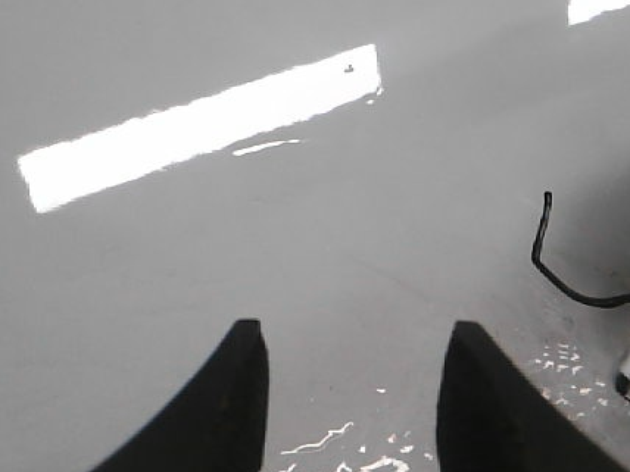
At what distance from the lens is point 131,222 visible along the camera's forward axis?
264 millimetres

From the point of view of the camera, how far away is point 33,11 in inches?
11.12

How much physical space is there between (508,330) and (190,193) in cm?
13.3

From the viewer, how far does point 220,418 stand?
0.10m

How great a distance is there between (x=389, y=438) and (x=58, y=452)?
106mm

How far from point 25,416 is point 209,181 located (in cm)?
9.8

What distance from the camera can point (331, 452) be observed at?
0.827 feet

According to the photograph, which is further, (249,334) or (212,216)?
(212,216)

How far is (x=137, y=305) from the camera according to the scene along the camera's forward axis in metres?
0.25

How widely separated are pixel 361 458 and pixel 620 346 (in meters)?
0.12

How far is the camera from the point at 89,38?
11.21 inches

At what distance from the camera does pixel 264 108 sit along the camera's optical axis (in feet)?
0.96

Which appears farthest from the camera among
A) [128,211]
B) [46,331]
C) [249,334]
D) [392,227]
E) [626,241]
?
[626,241]

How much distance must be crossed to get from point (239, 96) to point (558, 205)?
0.14 meters

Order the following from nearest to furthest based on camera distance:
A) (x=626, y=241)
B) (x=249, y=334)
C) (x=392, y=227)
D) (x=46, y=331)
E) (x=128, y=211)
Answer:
1. (x=249, y=334)
2. (x=46, y=331)
3. (x=128, y=211)
4. (x=392, y=227)
5. (x=626, y=241)

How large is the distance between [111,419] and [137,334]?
27mm

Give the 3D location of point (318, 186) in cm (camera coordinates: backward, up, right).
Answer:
(-28.7, 2.0, 0.1)

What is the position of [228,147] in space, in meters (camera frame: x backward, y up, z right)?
(-0.283, 0.035, -0.034)

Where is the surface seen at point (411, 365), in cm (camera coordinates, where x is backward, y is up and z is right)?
(-26.9, -4.7, 3.5)

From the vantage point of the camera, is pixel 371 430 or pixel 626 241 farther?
pixel 626 241

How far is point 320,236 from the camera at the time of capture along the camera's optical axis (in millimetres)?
279

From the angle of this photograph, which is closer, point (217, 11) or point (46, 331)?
point (46, 331)

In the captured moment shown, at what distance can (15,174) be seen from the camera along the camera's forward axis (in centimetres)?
26.0
